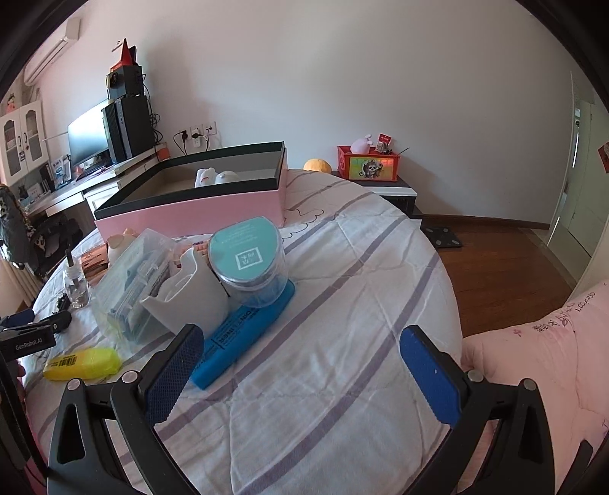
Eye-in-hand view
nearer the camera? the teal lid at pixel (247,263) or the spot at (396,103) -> The teal lid at pixel (247,263)
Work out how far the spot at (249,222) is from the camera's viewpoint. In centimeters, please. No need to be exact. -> About 17cm
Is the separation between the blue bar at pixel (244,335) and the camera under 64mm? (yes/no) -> No
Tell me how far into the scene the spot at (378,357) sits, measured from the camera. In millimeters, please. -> About 133mm
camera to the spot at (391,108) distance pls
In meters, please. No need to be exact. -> About 1.14m
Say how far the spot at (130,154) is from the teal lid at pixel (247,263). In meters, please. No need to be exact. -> About 1.34m
